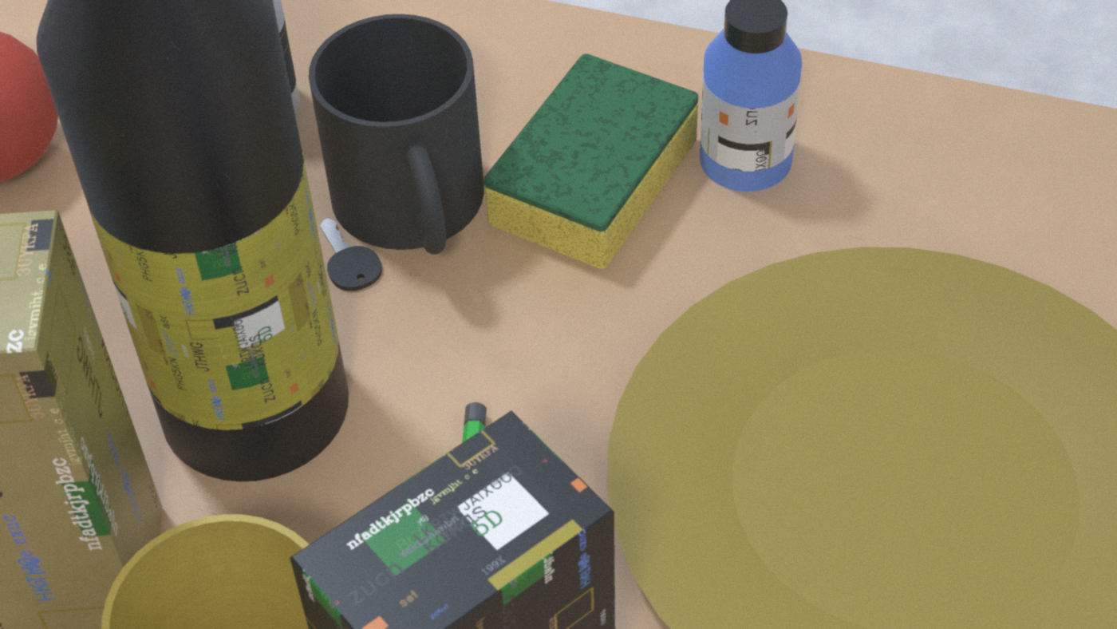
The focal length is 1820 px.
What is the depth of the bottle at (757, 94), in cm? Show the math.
Actual size ≈ 4.7 cm
Opposite edges: (702, 92), (798, 97)
Size in pixels = √((798 − 702)² + (97 − 92)²) = 96 px
Distance = focal length × actual size ÷ size in pixels = 1820 × 4.7 ÷ 96 = 89.1 cm
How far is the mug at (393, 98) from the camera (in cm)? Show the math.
Actual size ≈ 11.6 cm
Opposite edges: (386, 14), (406, 249)
Size in pixels = √((406 − 386)² + (249 − 14)²) = 236 px
Distance = focal length × actual size ÷ size in pixels = 1820 × 11.6 ÷ 236 = 89.5 cm
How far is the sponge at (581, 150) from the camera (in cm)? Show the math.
Actual size ≈ 7.4 cm
Opposite edges: (533, 116), (653, 201)
Size in pixels = √((653 − 533)² + (201 − 116)²) = 147 px
Distance = focal length × actual size ÷ size in pixels = 1820 × 7.4 ÷ 147 = 91.6 cm
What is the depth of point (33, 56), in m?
0.925
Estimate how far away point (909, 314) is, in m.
0.861
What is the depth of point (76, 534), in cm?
70.9
